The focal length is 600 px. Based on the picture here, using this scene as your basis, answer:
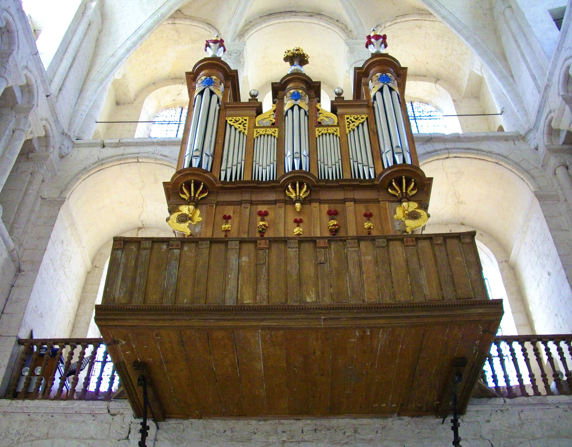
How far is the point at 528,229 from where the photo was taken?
10609 mm

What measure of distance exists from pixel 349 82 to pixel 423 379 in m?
8.78

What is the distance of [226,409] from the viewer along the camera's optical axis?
692cm

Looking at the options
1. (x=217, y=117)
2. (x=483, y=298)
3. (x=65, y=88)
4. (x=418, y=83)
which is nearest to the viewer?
(x=483, y=298)

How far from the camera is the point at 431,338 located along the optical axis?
5977 mm

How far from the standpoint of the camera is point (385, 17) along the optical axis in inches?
565

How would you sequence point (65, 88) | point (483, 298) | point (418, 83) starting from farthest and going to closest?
point (418, 83) → point (65, 88) → point (483, 298)

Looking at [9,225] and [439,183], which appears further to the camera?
[439,183]

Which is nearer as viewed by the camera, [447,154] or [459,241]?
[459,241]

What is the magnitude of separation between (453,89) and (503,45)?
200cm

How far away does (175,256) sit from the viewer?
6.17m

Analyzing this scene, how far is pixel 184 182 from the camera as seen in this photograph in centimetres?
782

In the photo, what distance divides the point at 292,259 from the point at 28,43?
623 centimetres

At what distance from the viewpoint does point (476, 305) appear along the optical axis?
5.71 metres

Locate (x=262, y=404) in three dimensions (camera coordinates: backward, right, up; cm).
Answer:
(-680, -26, -204)

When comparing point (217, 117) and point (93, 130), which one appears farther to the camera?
point (93, 130)

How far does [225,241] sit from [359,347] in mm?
1738

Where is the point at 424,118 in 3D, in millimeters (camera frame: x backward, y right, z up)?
(-13969, 3202, 2421)

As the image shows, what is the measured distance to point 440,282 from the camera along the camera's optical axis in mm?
5895

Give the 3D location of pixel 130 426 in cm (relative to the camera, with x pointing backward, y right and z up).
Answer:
(-740, -190, -249)

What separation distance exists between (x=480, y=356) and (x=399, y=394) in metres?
1.03

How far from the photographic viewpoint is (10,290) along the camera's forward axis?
29.2 ft

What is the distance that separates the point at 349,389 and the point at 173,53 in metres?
10.5
